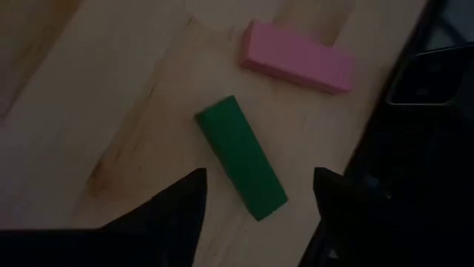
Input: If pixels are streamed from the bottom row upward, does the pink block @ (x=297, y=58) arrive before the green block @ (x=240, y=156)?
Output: No
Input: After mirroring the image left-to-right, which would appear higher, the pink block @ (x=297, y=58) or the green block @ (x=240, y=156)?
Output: The pink block
